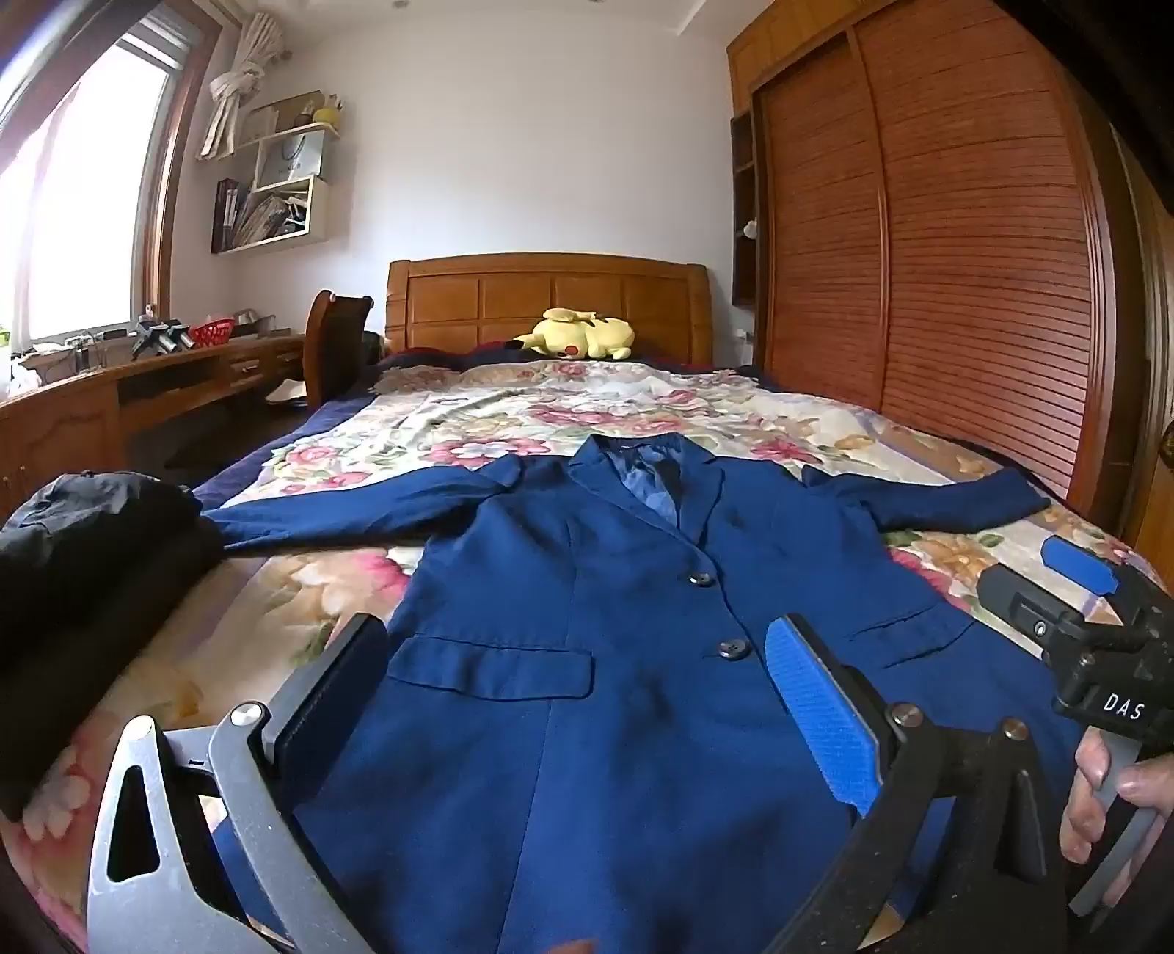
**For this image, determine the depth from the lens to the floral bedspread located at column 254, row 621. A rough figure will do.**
29 centimetres

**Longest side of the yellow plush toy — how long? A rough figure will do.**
38 centimetres

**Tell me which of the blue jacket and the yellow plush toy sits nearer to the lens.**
The blue jacket

